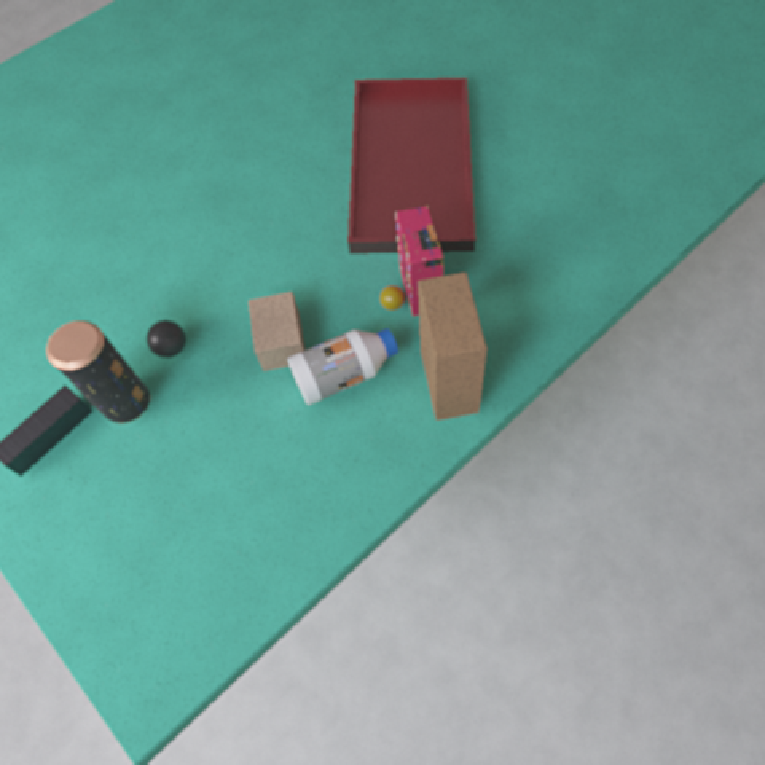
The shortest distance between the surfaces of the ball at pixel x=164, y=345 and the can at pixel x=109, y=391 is 31 mm.
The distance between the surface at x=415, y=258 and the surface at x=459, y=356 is 144 mm.
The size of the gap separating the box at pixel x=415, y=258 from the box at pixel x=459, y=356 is 49 mm.
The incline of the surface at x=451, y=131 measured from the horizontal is 0 degrees.
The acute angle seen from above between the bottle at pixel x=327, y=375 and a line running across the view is 25 degrees.
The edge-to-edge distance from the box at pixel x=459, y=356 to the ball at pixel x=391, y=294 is 58 mm.
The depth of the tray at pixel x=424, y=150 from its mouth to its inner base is 17 mm.
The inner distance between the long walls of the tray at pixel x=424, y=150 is 140 mm.
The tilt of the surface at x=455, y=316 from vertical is 90 degrees.
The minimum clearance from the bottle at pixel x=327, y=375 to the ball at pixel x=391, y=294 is 38 mm.
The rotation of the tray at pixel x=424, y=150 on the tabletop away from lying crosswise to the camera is 89 degrees.
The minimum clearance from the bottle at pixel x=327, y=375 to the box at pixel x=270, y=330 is 5 mm.
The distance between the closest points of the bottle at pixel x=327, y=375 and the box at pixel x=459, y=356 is 26 mm.
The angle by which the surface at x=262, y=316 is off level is 0 degrees.
